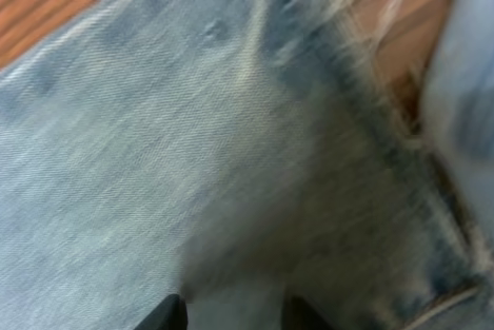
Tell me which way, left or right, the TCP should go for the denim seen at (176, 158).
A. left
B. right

A. left

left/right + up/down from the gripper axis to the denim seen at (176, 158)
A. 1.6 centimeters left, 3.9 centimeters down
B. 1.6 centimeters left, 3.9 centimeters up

B. 1.6 centimeters left, 3.9 centimeters up

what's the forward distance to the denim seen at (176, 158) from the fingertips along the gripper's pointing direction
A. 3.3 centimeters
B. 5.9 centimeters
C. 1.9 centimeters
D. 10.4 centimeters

C. 1.9 centimeters

